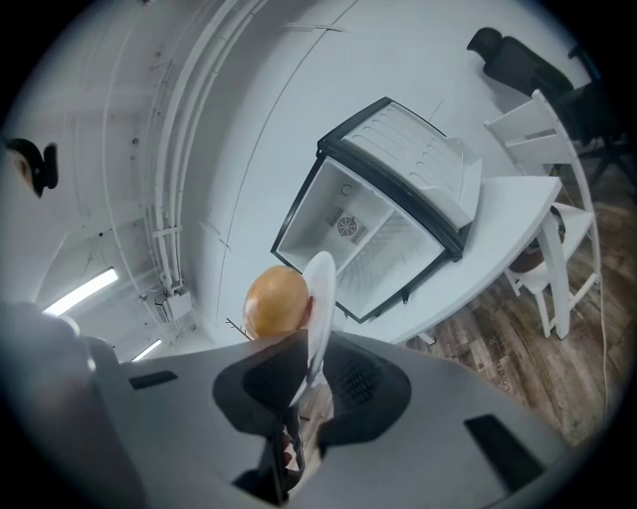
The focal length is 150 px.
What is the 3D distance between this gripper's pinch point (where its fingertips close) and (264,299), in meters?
0.051

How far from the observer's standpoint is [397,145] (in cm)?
33.3

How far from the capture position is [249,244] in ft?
5.118

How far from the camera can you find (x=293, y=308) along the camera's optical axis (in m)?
0.141

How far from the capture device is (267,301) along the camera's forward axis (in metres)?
0.136

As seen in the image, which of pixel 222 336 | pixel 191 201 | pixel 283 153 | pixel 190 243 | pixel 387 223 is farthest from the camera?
pixel 222 336

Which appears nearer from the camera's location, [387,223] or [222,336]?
[387,223]

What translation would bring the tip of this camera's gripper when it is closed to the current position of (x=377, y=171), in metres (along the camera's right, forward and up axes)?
(0.152, 0.199, 0.248)

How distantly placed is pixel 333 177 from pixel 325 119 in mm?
815

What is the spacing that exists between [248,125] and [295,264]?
1430 mm

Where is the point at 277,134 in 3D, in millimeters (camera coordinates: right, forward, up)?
(-308, 1027, 1002)

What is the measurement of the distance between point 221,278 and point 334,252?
2.031 metres

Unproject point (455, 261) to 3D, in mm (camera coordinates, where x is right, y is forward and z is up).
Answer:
(382, 322, -16)

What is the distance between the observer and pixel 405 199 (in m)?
0.310

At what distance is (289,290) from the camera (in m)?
0.141

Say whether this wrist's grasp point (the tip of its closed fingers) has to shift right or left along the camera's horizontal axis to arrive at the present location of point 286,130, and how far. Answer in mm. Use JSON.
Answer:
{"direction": "left", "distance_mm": 221}

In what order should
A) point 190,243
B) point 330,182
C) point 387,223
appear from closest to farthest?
point 330,182 → point 387,223 → point 190,243

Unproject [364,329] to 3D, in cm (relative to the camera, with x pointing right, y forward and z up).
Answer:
(19.7, 54.1, -28.9)

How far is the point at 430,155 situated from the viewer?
1.089ft

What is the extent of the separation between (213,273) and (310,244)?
2.095 metres

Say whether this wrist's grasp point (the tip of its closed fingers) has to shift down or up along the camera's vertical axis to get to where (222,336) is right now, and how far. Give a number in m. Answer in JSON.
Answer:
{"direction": "down", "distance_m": 1.854}

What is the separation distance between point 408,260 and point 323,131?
3.467ft

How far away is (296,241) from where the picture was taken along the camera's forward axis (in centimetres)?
65.2

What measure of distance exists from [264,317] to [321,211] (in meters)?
0.578

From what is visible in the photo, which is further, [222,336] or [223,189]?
[222,336]

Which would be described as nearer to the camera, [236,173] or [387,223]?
[387,223]

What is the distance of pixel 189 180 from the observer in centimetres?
156.0
